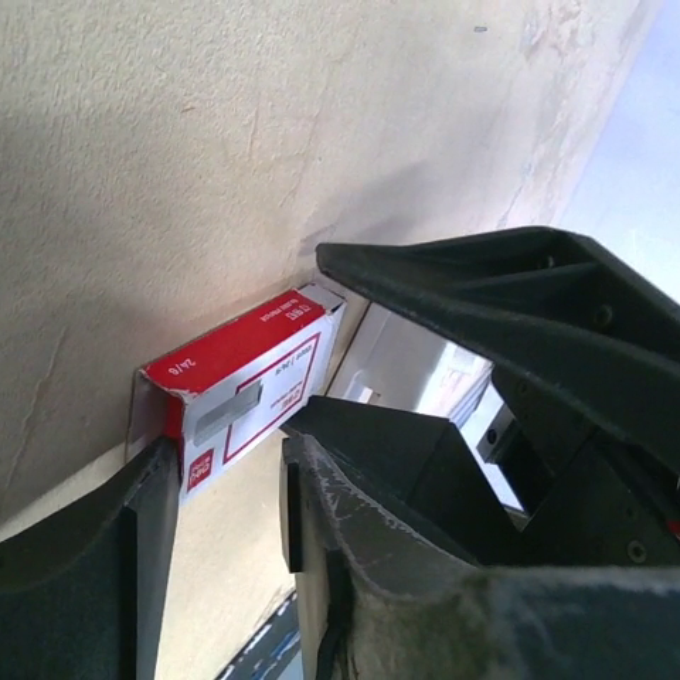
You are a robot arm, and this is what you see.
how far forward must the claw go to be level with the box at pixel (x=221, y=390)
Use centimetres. 1.1
